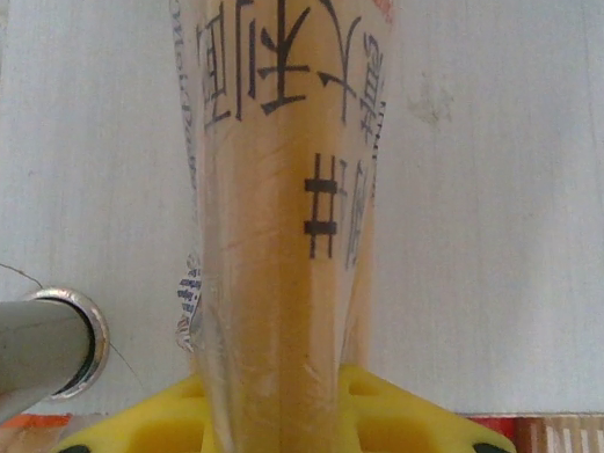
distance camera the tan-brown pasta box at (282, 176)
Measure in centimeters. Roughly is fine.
6cm

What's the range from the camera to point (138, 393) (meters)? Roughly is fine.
0.12m

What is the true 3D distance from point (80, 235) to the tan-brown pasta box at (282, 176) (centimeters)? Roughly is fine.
10cm

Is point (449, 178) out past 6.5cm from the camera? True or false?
true

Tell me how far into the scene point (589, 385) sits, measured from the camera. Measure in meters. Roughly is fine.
0.13m

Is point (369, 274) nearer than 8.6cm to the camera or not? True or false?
false

